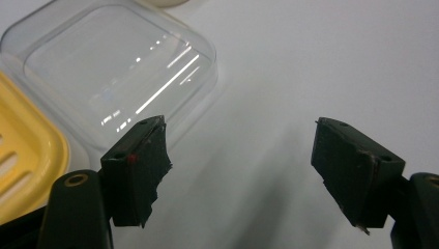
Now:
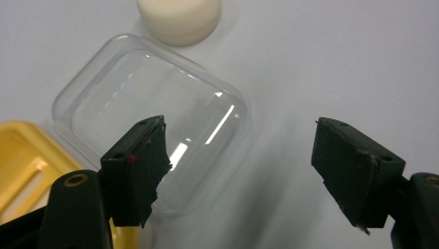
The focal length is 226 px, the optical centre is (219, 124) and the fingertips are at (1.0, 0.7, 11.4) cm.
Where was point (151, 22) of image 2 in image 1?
out of view
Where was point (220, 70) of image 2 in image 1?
[198, 26]
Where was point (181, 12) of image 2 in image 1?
out of view
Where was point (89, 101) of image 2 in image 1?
[50, 45]
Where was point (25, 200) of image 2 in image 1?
out of view
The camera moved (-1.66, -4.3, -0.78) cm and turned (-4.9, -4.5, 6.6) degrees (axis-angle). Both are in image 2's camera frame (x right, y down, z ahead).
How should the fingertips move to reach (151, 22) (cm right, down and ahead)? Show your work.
In image 1: out of view, so can't triangulate
Estimated depth ≈ 16.8 cm
Right of the camera = (x − centre x) × depth / focal length = (151 − 219) × 16.8 / 226 = -5.1 cm
Down from the camera = (y − centre y) × depth / focal length = (22 − 124) × 16.8 / 226 = -7.6 cm
Offset = (right, down, depth) − fingertips = (-5.1, -7.6, 16.8) − (1.0, 0.7, 11.4) = (-6.1, -8.3, 5.4) cm
Between the fingers? no
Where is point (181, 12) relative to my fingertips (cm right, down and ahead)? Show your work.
In image 1: out of view, so can't triangulate
Estimated depth ≈ 15.9 cm
Right of the camera = (x − centre x) × depth / focal length = (181 − 219) × 15.9 / 226 = -2.7 cm
Down from the camera = (y − centre y) × depth / focal length = (12 − 124) × 15.9 / 226 = -7.9 cm
Offset = (right, down, depth) − fingertips = (-2.7, -7.9, 15.9) − (1.0, 0.7, 11.4) = (-3.7, -8.6, 4.5) cm
Between the fingers? no
